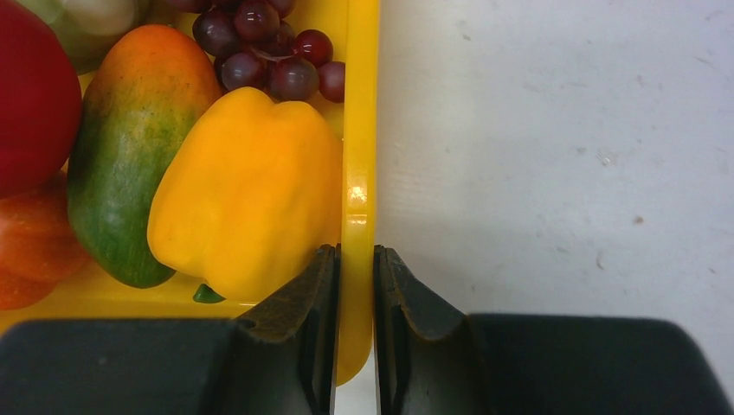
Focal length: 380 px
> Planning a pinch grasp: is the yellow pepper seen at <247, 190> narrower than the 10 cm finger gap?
yes
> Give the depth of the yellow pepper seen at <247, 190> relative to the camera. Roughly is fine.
0.14 m
